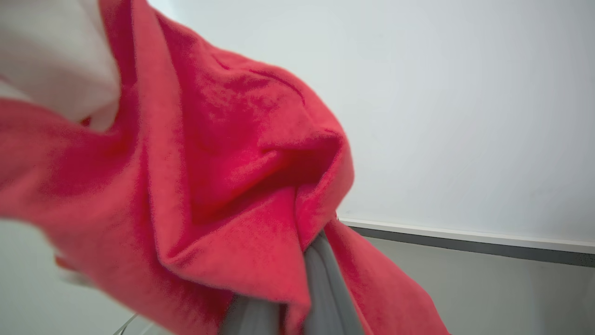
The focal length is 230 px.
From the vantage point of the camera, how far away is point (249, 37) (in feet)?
2.253

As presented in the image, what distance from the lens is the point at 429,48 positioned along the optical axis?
47.3 cm

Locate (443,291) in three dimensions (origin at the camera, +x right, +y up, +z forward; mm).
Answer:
(365, -262, 552)

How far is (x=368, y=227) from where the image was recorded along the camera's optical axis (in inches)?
32.28

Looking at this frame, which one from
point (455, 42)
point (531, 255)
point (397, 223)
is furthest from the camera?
point (397, 223)

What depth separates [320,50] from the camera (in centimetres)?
59.8

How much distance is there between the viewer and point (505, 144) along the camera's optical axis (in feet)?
1.594

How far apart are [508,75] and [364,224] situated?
560mm

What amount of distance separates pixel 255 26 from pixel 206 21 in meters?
0.212

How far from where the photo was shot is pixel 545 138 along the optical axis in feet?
1.450

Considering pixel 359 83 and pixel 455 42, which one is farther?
pixel 359 83

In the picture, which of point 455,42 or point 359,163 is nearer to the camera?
point 455,42

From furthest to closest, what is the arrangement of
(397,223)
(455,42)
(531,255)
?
(397,223), (531,255), (455,42)

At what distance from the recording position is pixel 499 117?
470 millimetres

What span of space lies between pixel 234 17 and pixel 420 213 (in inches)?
32.42

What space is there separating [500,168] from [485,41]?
0.282 metres

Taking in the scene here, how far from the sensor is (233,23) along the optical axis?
0.688 m

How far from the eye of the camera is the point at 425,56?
48.5 cm

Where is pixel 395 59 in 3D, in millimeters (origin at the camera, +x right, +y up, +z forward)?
(229, 294, 518)

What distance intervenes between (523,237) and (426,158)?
12.56 inches

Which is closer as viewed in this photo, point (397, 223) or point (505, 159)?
point (505, 159)

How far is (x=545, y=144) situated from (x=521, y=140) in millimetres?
43

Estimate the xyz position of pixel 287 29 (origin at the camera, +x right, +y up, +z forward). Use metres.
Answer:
(-0.026, 0.430, 0.613)
